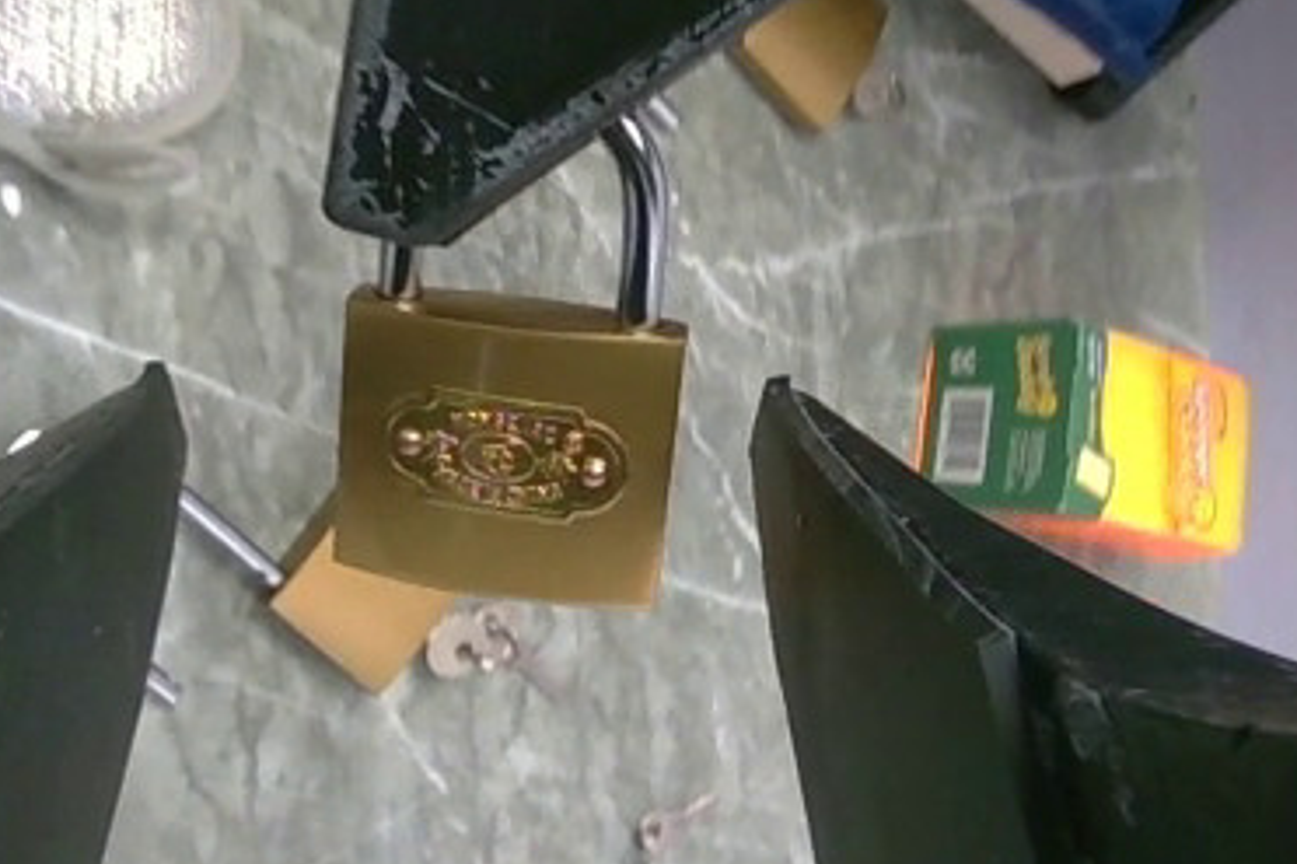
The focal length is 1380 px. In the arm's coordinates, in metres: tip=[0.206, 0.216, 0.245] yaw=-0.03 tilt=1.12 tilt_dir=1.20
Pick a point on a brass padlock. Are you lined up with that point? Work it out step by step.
Brass padlock: at (508, 421)
Spot straight below the gripper: (459, 425)
Offset right in the picture ≈ 0.002 m
Offset up in the picture ≈ 0.000 m
Picture right, in the arm's axes = (cos(yaw), sin(yaw)) = (cos(-0.03), sin(-0.03)) = (1.000, -0.030)
Picture up, in the arm's axes = (-sin(yaw), cos(yaw)) = (0.030, 1.000)
Move = offset right × picture right + offset up × picture up = 0.002 × (1.000, -0.030) + 0.000 × (0.030, 1.000) = (0.002, 0.000) m
New position = tip + move = (0.206, 0.216) + (0.002, 0.000) = (0.208, 0.216) m
Length of the move = √(0.002² + 0.000²) = 0.002 m
Lined up (within 0.02 m)? 0.002 < 0.02, so yes
